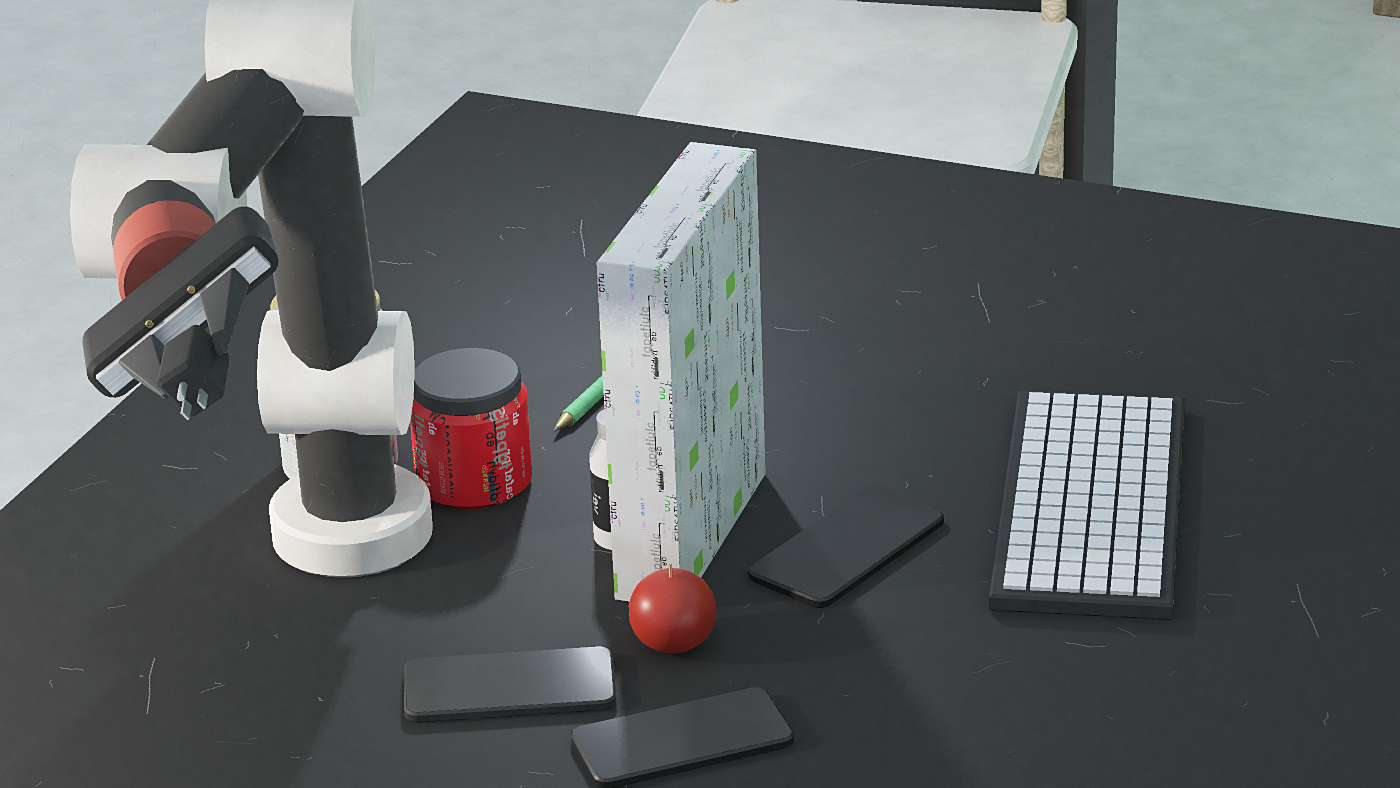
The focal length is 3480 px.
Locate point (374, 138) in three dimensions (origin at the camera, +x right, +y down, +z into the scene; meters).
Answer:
(-0.451, -0.354, 4.823)

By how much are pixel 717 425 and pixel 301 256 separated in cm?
32.9

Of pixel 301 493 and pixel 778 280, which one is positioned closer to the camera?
pixel 301 493

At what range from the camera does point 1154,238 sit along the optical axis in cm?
298.9

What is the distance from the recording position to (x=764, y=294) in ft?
9.593

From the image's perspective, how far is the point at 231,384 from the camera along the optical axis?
2819 millimetres

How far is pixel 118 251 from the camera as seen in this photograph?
2234 mm

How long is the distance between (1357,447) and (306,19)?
2.928 feet

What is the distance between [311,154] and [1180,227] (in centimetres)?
92.7

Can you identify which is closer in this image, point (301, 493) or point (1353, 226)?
point (301, 493)

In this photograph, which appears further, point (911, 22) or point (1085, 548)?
point (911, 22)

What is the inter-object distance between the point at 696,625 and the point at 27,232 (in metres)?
2.380

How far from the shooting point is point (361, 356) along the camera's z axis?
8.173 ft

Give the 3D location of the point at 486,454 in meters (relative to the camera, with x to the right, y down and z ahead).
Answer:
(-0.160, 0.045, 2.608)

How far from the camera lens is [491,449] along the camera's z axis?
2608 mm

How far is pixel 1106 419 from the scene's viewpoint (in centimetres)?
269.1

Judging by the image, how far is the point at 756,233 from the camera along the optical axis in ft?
8.397
